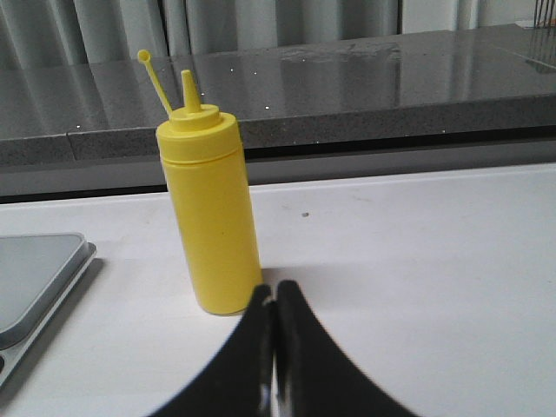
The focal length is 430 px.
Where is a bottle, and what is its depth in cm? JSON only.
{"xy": [200, 142], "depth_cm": 29.8}
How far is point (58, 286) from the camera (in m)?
0.393
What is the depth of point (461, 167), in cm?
58.5
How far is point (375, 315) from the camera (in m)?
0.356
